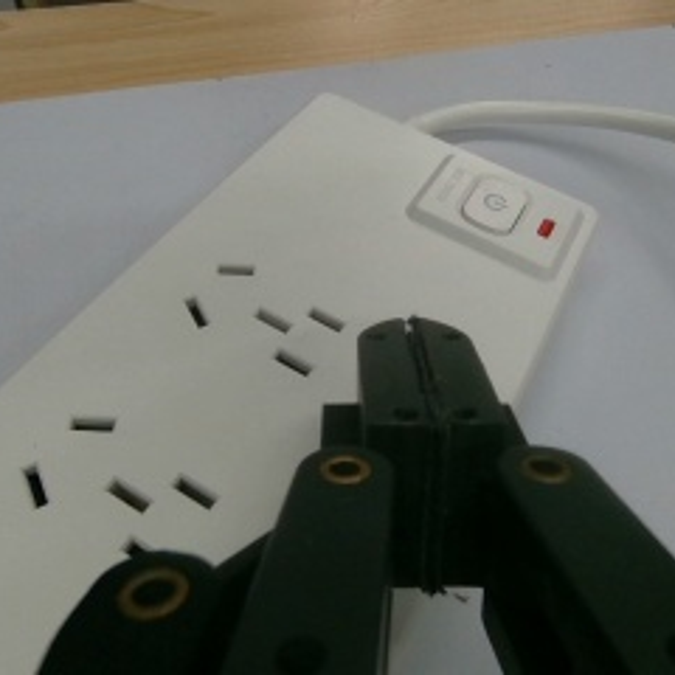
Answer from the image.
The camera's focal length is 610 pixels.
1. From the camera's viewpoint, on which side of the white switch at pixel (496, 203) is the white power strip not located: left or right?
Right
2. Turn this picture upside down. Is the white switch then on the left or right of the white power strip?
Left
